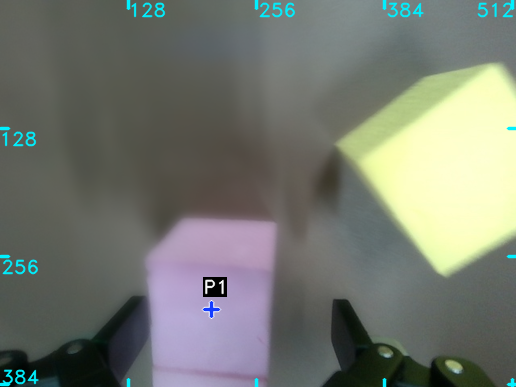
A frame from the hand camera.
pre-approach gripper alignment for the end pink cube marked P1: left 11 millimetres; up 14 millimetres
